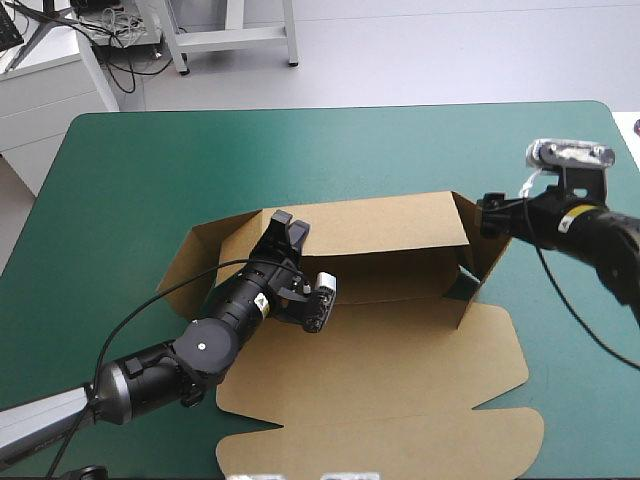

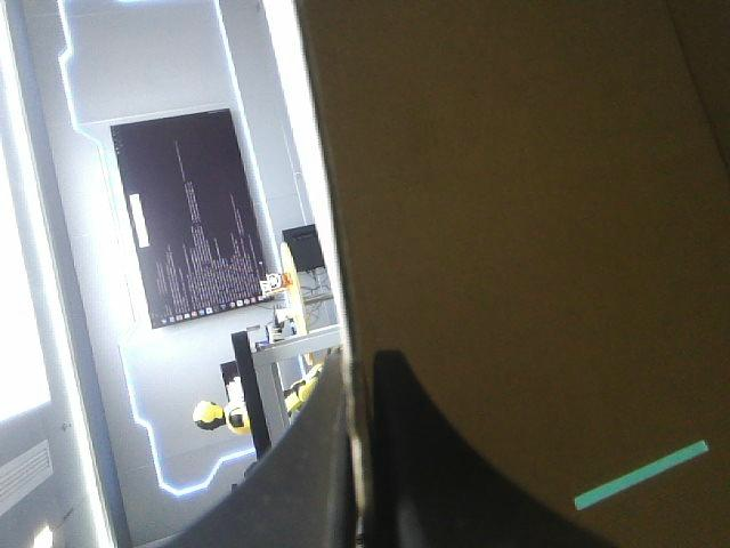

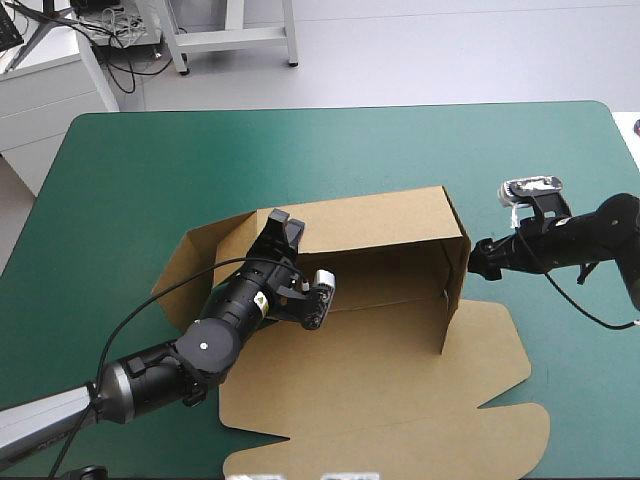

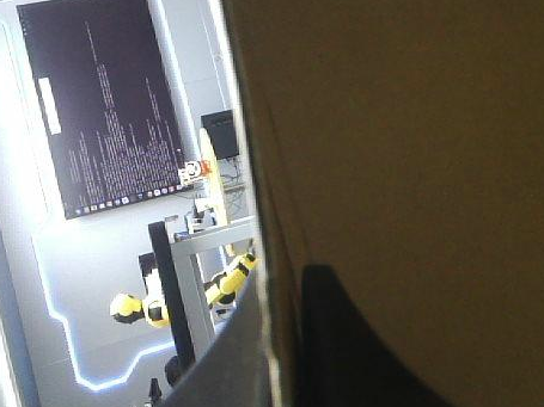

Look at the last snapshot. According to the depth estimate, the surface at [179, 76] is 335 cm from the camera.
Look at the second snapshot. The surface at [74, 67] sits 326 cm from the camera.
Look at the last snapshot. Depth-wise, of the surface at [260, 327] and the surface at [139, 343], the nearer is the surface at [260, 327].
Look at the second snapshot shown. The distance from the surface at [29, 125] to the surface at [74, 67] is 45 cm.
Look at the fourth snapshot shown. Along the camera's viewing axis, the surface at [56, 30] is 322 cm out.
